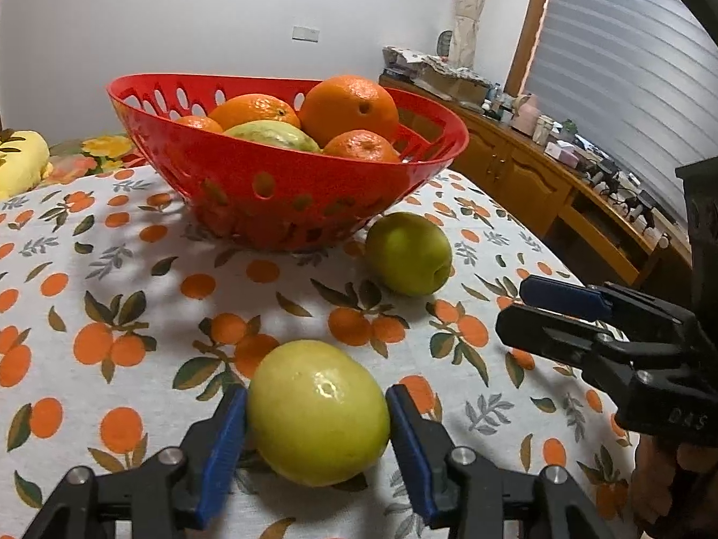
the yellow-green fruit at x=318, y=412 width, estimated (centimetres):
4.7
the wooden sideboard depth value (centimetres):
111.0
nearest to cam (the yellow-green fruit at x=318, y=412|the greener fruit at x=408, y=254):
yellow-green fruit
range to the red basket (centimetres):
14.3
